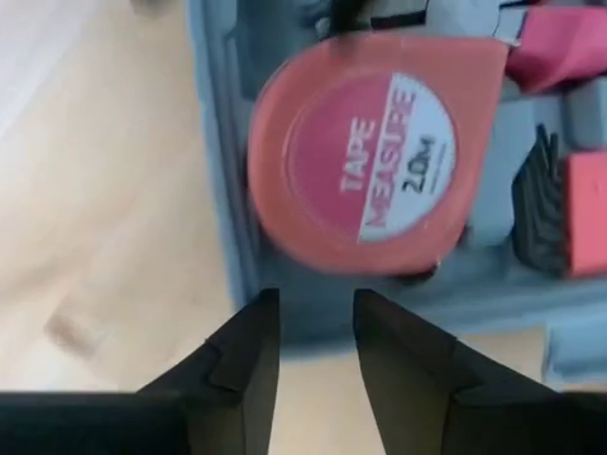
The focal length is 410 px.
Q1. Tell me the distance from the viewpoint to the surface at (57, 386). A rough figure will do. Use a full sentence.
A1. From the lens, the surface at (57, 386) is about 0.13 m away.

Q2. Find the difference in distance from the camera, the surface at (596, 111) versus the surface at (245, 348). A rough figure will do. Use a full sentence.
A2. From the viewpoint, the surface at (596, 111) is farther than the surface at (245, 348) by approximately 0.05 m.

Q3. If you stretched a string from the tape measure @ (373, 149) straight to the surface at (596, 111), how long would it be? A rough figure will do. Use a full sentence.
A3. Between the tape measure @ (373, 149) and the surface at (596, 111), the distance is 0.07 m.

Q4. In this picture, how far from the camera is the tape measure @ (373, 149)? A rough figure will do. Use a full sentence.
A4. The distance from the camera to the tape measure @ (373, 149) comes out to 0.10 m.

